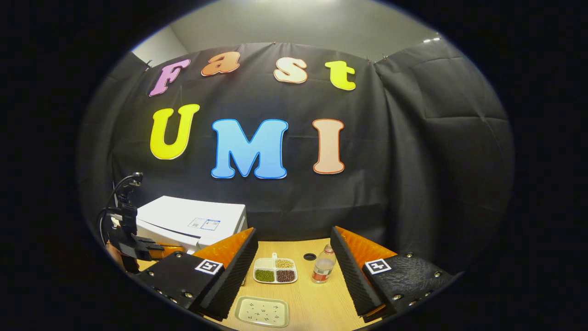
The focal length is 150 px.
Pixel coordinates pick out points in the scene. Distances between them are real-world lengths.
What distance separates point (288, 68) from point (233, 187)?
0.748 metres

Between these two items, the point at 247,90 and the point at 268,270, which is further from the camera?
the point at 247,90

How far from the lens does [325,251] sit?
33.6 cm

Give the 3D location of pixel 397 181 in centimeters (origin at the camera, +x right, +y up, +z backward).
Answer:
(47.4, -7.1, -55.7)

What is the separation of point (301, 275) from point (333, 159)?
23.08 inches

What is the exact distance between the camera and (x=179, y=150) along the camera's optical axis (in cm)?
53.5

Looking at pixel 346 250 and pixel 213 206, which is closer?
pixel 346 250

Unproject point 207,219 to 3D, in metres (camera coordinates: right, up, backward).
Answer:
(-0.276, -0.180, -0.374)

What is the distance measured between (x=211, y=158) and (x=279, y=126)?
35.5 centimetres

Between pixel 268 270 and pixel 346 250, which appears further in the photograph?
pixel 268 270

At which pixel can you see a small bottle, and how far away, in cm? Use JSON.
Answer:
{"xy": [323, 270], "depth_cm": 32.6}

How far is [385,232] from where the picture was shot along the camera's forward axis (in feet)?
1.951

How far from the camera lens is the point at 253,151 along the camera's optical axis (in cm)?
62.3

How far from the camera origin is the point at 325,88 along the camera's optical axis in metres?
0.654

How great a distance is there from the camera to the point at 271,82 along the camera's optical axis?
23.92 inches

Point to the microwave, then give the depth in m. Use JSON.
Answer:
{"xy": [193, 220], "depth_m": 0.341}

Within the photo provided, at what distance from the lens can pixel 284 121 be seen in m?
0.638

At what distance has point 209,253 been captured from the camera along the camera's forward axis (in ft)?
0.258

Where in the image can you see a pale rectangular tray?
(262, 311)

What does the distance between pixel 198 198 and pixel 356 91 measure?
1048 mm
